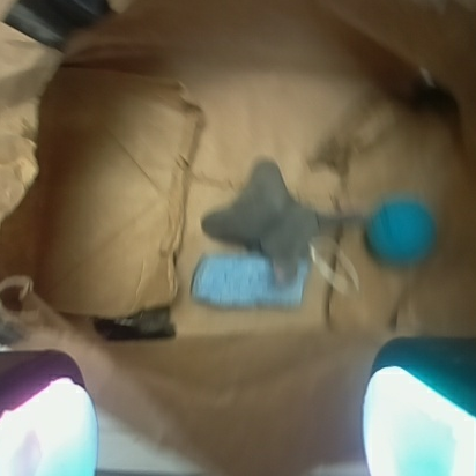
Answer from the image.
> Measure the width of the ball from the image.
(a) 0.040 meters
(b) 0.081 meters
a
